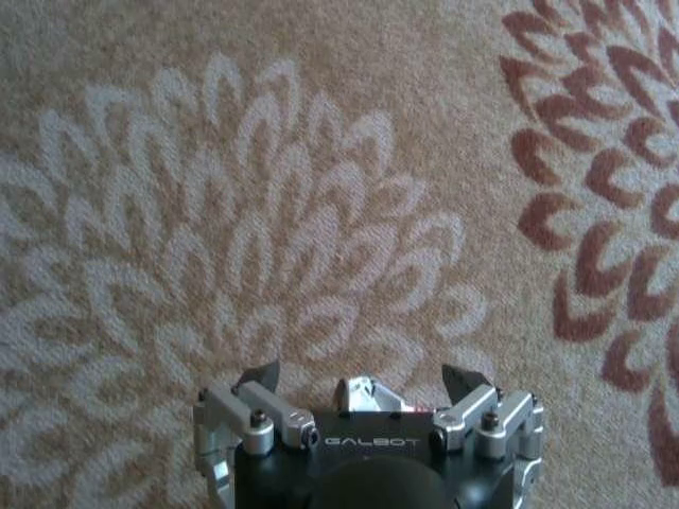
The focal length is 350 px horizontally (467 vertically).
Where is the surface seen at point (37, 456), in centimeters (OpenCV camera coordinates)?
(-18.6, 9.1, 20.8)

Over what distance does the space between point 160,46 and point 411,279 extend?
0.26 metres

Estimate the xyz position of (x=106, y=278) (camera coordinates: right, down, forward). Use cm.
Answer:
(-16.5, 1.1, 23.7)

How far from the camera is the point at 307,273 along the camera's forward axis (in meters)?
0.27

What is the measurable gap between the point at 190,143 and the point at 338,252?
0.14 m

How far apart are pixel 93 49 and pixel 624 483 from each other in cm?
49.9

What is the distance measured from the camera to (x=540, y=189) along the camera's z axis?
0.33 metres

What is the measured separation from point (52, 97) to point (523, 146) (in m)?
0.41

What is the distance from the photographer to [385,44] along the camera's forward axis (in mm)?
338

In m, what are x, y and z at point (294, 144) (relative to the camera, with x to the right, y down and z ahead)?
(-0.042, -0.072, 0.291)

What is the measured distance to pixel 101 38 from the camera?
280 millimetres

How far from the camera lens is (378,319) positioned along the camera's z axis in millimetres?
268

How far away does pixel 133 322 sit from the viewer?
23.4cm

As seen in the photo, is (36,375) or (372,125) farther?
(372,125)

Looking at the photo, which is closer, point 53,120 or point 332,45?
point 53,120

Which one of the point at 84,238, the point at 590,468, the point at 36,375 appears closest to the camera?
the point at 36,375

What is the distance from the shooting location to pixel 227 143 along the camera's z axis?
0.918 feet

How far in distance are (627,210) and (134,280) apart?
0.44 m

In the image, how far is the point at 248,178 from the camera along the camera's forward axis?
276mm

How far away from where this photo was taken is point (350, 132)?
0.30 meters

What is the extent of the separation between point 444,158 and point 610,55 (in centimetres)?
24.8

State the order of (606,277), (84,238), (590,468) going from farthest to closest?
(606,277) > (590,468) > (84,238)
